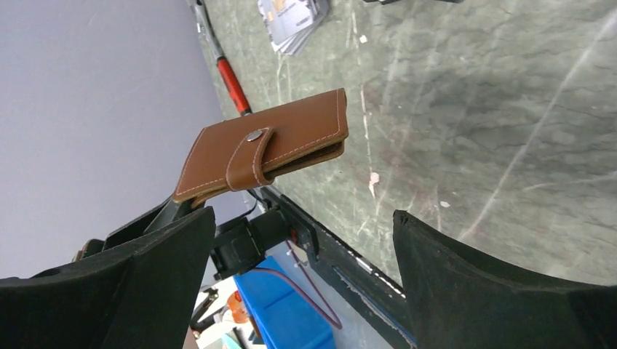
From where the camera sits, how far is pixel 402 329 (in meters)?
0.373

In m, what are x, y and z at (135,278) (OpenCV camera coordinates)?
(-0.047, 0.028, 0.082)

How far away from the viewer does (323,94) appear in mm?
178

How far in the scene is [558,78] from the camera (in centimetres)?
14.7

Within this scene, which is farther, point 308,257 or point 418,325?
point 308,257

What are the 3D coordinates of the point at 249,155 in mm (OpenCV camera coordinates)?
(-32, -8, 157)

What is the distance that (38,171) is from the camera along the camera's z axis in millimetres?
600

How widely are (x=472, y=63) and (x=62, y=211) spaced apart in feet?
2.543

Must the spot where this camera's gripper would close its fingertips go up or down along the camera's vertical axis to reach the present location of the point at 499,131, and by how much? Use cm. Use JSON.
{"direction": "up", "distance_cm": 4.3}

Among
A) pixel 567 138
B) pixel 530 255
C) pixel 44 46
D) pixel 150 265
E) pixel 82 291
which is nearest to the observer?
pixel 82 291

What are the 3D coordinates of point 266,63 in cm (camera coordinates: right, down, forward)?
(-6.3, -14.5, 41.7)

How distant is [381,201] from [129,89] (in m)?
0.583

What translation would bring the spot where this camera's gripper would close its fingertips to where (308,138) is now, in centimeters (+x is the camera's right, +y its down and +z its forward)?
(0.3, -3.5, 0.3)

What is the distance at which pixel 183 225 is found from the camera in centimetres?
11.4

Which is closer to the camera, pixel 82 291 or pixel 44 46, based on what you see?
pixel 82 291

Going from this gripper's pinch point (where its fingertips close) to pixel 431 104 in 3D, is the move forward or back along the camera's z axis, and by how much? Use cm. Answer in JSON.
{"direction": "forward", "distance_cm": 6.6}

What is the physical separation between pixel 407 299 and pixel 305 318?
1.945ft

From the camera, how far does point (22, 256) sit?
63.0 centimetres

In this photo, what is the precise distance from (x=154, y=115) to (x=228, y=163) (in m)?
0.605

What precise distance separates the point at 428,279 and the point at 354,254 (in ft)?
1.073

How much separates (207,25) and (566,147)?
550mm

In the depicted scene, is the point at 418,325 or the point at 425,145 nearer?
the point at 418,325

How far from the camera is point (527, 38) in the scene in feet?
0.497

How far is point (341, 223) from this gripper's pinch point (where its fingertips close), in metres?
0.270

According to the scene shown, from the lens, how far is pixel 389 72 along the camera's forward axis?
237 mm

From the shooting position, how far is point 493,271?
74 mm

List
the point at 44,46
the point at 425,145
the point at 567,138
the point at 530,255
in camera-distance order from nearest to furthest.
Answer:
1. the point at 567,138
2. the point at 530,255
3. the point at 425,145
4. the point at 44,46
